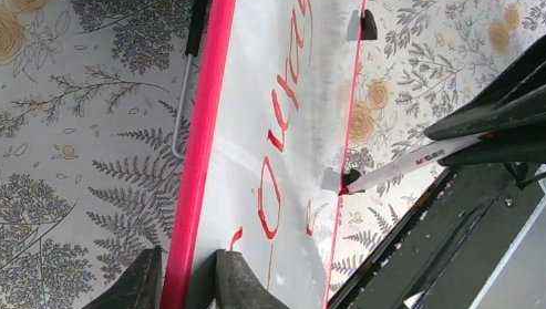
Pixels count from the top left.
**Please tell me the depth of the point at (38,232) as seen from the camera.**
~11.9 inches

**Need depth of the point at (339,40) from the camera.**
~12.7 inches

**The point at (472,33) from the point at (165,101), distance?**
~15.8 inches

